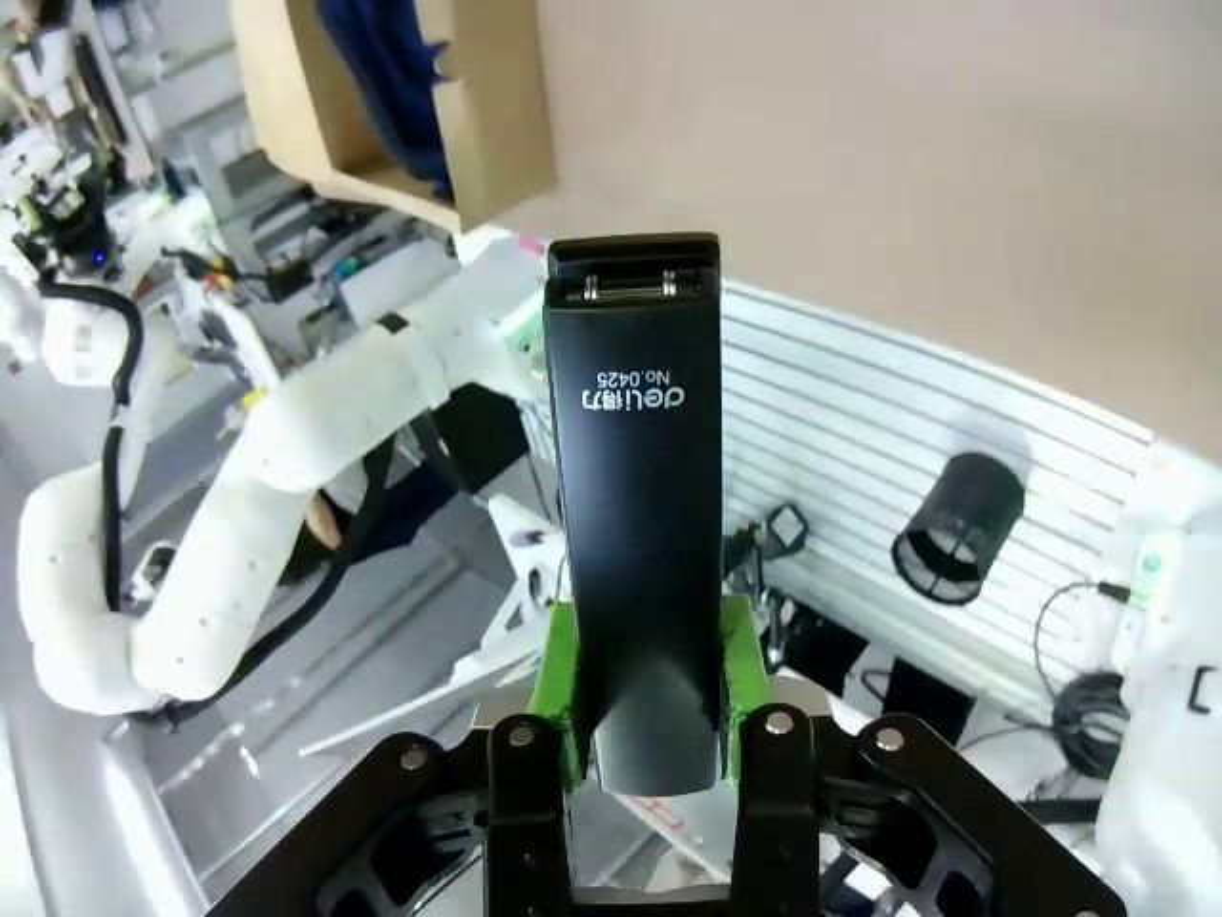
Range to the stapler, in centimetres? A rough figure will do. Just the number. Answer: 11
